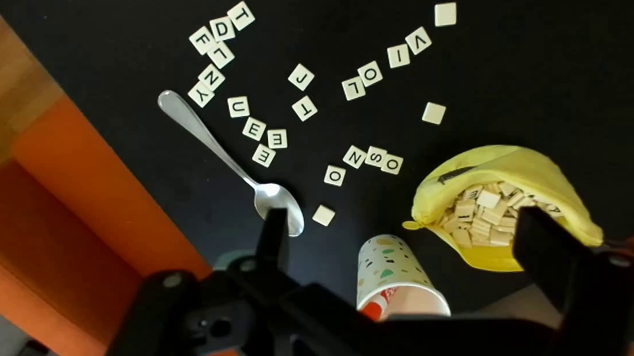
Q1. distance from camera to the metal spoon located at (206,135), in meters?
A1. 0.428

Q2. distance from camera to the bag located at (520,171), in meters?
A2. 0.394

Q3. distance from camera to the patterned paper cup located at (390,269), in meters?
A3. 0.398

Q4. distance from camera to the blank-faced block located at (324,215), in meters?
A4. 0.462

